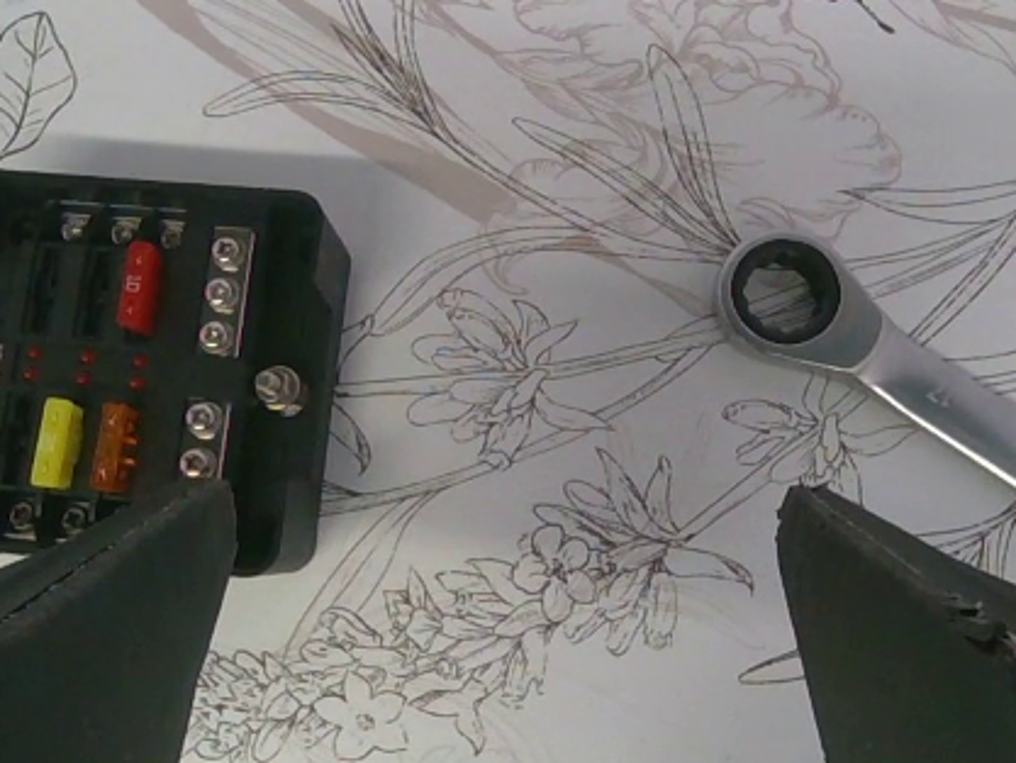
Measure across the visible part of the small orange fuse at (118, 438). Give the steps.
Actual size ≈ 2.0 cm
Edges: (109, 494), (124, 405)
Size in pixels = sqrt((124 - 109)^2 + (494 - 405)^2) = 90 px
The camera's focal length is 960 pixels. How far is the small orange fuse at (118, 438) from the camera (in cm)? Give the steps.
Depth = focal length * actual size / size in pixels = 960 * 2.0 / 90 = 21.3 cm
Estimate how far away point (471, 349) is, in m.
0.24
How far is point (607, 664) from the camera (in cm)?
22.5
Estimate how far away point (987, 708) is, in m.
0.09
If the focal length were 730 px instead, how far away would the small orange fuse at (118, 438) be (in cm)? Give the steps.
Depth = focal length * actual size / size in pixels = 730 * 2.0 / 90 = 16.2 cm
